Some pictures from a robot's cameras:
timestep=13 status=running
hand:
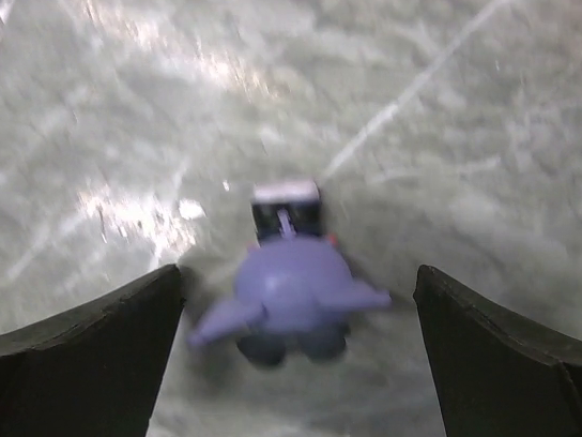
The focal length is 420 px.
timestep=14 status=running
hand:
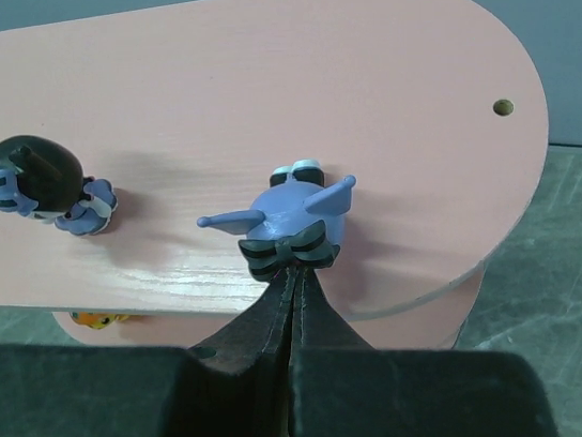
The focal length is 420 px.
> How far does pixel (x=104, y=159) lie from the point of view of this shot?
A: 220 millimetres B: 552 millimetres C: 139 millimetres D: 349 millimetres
A
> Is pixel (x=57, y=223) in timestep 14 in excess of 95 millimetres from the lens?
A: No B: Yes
B
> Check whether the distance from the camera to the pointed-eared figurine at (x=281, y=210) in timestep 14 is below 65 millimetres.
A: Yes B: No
B
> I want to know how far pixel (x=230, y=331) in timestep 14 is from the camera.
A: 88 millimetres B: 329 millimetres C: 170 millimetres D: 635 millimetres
A
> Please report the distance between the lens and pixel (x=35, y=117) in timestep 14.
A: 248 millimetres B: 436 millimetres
A
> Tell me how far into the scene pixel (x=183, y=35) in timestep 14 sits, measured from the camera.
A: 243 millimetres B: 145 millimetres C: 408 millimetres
A
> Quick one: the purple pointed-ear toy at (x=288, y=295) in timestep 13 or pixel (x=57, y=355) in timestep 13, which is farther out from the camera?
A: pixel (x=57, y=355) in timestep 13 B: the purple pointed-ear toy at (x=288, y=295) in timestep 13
B
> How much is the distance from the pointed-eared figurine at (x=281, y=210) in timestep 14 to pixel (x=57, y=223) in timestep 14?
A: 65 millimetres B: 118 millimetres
B
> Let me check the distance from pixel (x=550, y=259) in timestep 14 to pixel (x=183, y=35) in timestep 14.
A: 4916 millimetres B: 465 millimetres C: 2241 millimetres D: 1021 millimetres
B
